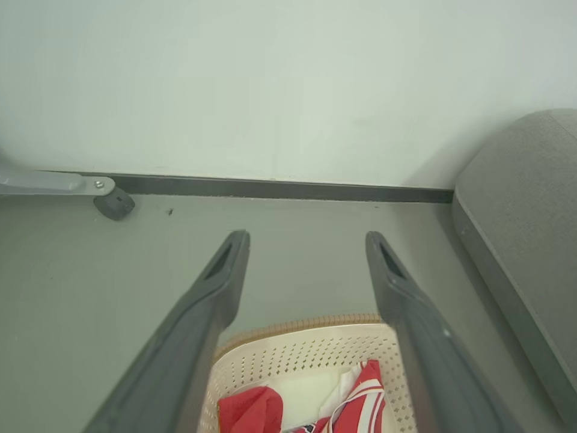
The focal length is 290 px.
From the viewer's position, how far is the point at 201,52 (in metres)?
0.430

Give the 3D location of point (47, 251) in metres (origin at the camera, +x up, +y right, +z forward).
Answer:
(-0.059, -0.409, 0.501)

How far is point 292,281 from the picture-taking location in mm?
539

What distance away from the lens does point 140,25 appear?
39.8 cm

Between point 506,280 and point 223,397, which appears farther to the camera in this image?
point 506,280

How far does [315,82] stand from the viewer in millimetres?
480

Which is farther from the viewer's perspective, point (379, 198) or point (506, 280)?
point (379, 198)

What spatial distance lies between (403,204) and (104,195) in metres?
0.641

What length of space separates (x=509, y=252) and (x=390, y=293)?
1.731 feet

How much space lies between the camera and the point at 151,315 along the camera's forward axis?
461mm

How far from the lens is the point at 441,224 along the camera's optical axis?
2.273 feet

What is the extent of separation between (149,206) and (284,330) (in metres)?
0.403

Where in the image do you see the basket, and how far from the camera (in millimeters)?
(303, 355), 401 millimeters

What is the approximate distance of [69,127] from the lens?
0.492 meters

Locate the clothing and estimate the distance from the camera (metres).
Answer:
(360, 390), 0.393 metres

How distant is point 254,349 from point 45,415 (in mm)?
289

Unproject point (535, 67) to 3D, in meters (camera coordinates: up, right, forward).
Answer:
(0.263, 0.431, 0.483)

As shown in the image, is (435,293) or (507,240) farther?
(435,293)

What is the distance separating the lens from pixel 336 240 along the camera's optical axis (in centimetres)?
61.5
